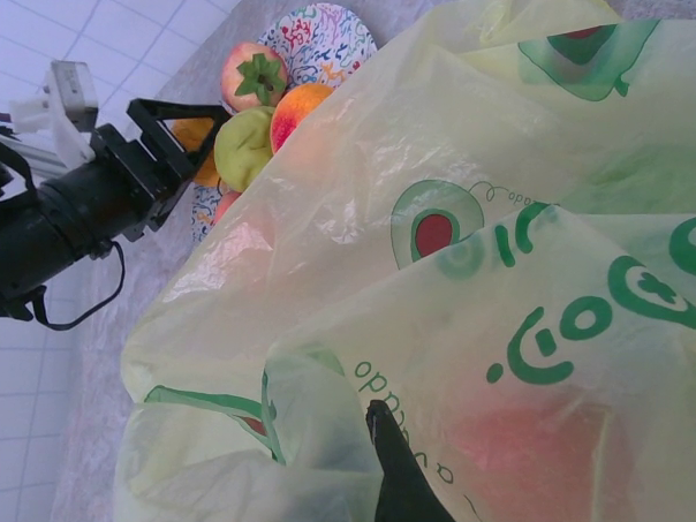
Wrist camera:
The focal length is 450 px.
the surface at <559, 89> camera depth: 18 centimetres.
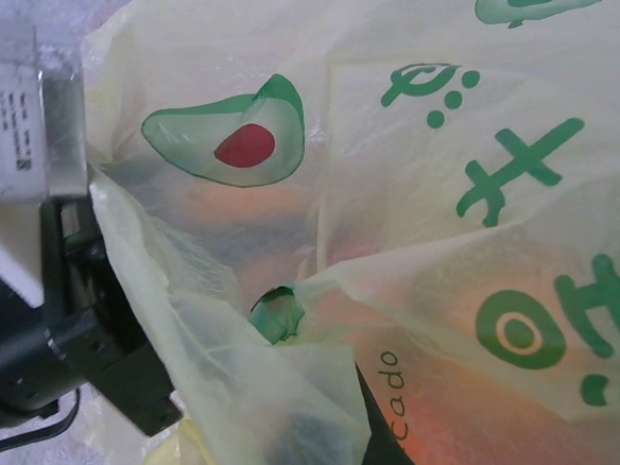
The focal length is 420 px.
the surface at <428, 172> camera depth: 24 centimetres.
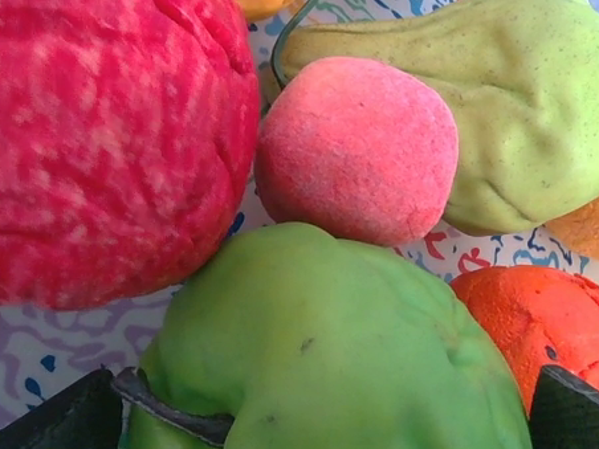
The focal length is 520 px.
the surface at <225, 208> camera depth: 8 centimetres.
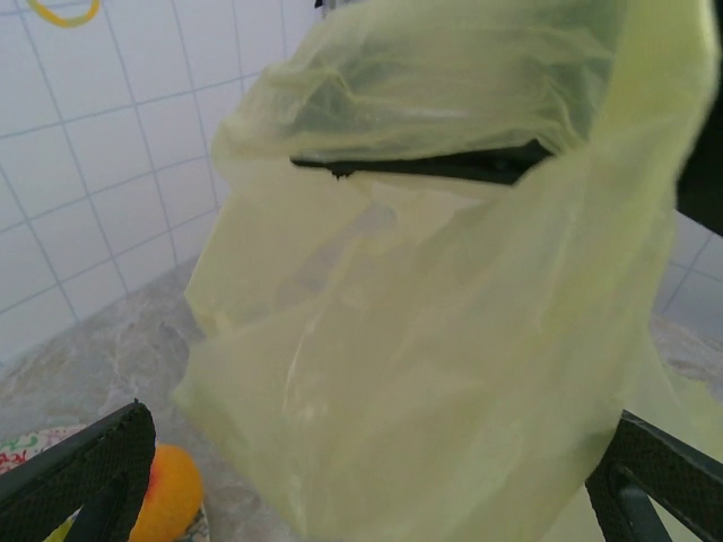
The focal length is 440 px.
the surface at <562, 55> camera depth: 10 centimetres.
